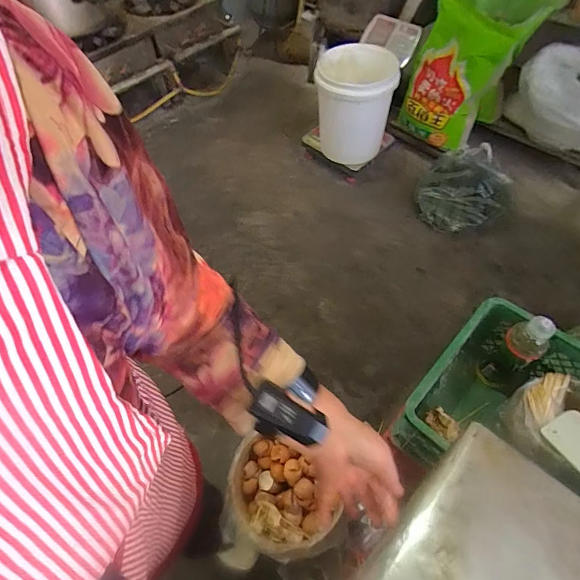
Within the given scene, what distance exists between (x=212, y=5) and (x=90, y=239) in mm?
2476

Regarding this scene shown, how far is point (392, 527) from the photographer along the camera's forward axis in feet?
1.414

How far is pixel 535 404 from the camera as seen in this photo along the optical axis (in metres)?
0.727

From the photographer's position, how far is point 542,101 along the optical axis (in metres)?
1.616

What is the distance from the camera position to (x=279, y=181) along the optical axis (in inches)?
72.95

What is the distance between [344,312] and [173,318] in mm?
1192

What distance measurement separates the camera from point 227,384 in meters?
0.360

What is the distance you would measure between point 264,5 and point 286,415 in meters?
2.490

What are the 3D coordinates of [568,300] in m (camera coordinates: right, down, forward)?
(1.023, 0.038, 1.419)

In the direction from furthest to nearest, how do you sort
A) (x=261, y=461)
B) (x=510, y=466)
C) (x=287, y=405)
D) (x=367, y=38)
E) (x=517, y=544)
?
(x=367, y=38)
(x=261, y=461)
(x=510, y=466)
(x=517, y=544)
(x=287, y=405)

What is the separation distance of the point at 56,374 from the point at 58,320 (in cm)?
2.6

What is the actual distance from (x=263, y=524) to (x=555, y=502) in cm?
63.1

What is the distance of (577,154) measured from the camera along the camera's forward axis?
1.683 m

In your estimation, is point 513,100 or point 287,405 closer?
point 287,405

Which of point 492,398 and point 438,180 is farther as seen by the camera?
point 438,180

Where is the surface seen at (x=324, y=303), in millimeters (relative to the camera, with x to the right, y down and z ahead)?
(129, 53, 1456)

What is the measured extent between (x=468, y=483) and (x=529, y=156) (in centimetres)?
182.0

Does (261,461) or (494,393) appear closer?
(494,393)

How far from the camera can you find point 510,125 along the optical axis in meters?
1.737

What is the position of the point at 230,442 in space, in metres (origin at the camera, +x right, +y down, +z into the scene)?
(-0.178, 0.458, 1.158)

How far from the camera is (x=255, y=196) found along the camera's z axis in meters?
1.774

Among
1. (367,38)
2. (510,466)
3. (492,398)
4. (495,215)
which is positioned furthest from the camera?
(367,38)

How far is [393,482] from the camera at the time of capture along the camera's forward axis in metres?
0.424
